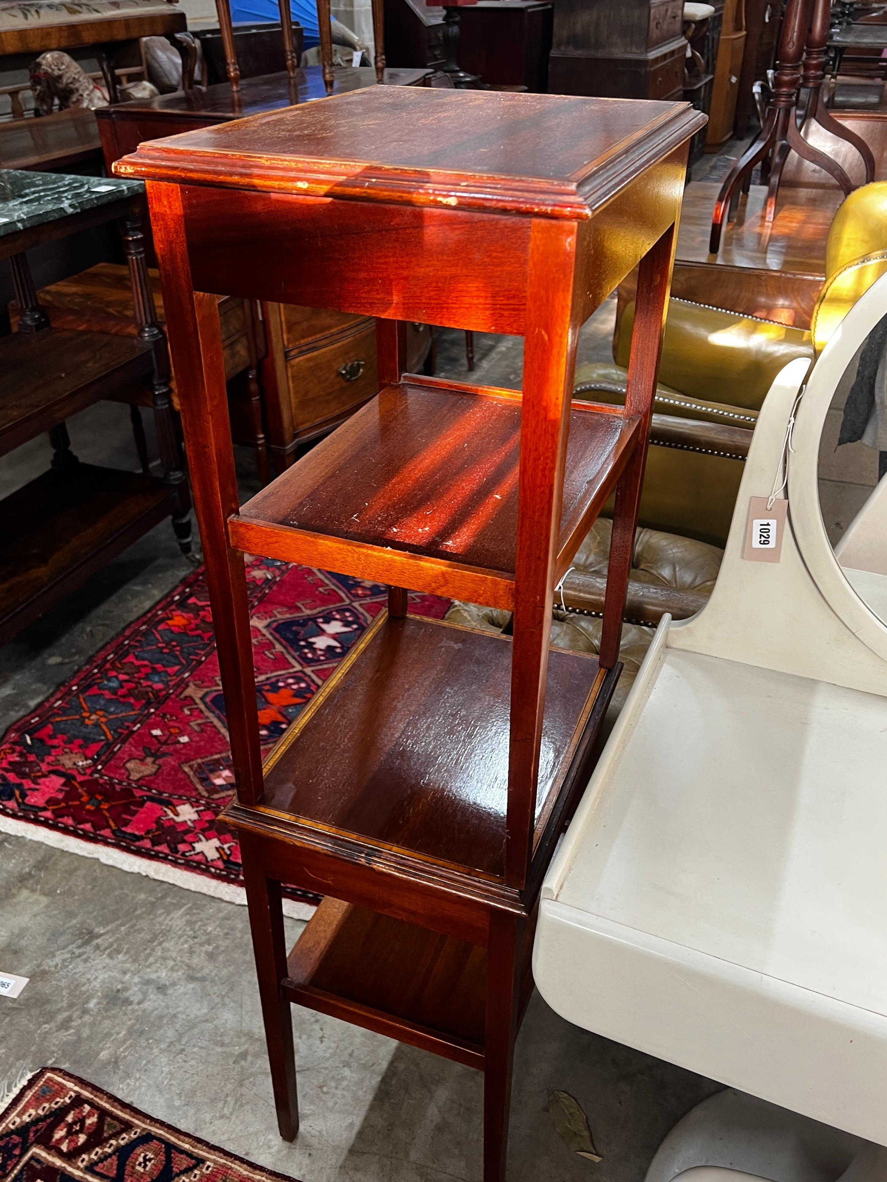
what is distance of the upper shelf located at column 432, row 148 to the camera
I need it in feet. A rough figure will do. 4 ft
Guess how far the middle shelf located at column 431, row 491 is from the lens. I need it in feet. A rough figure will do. 5 ft
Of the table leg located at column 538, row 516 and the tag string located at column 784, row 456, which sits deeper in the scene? the tag string
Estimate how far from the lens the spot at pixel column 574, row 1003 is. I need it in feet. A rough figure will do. 4 ft
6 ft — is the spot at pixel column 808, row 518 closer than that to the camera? yes
